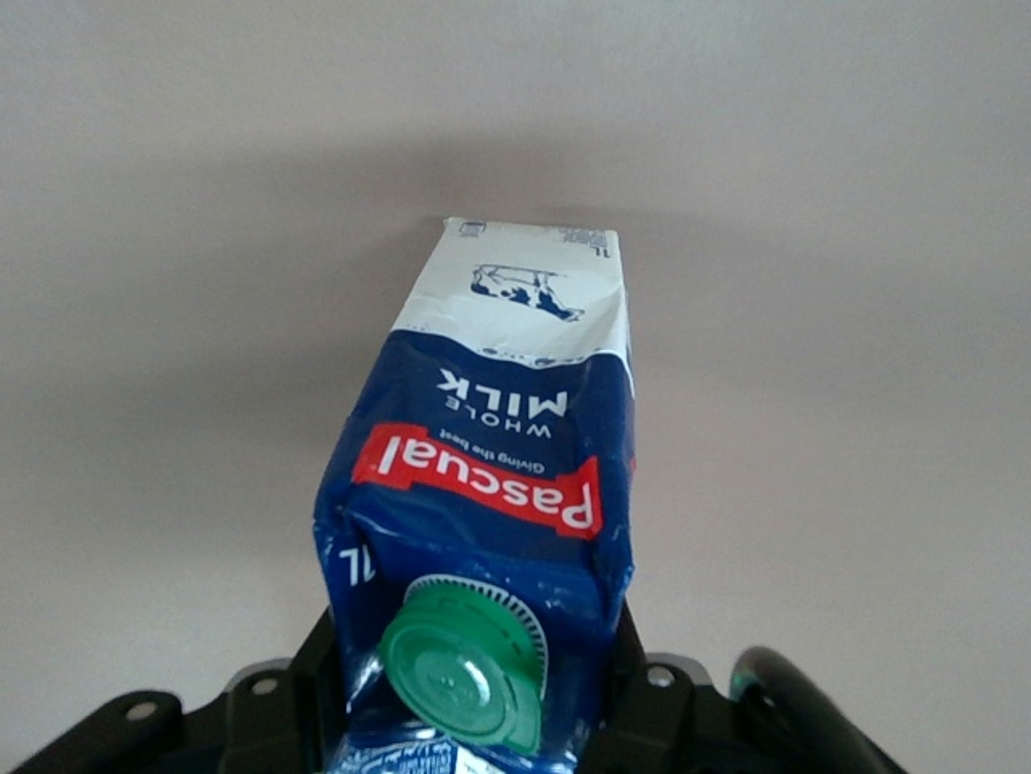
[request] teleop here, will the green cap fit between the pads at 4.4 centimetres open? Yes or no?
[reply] Yes.
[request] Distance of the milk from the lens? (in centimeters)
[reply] 12.3 centimetres.
